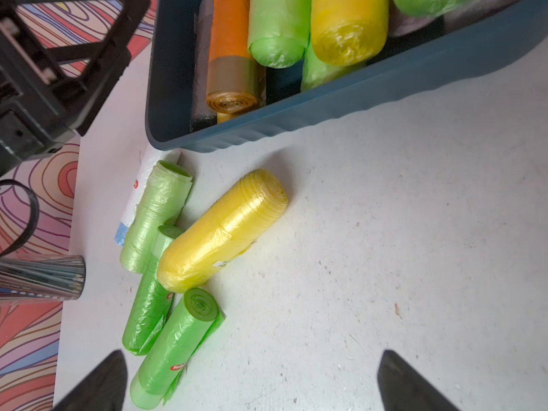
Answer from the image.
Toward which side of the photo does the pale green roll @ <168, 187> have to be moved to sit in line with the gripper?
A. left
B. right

B

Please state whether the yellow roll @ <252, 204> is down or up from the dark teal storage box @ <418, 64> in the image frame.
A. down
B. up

A

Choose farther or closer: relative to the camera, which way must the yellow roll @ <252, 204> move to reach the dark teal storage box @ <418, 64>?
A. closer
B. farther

A

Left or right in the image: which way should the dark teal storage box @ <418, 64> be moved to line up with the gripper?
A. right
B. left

B

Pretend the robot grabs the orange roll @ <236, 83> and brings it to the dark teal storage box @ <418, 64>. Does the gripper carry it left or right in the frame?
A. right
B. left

A

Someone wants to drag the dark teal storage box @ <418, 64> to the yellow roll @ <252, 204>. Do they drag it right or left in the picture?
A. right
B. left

B

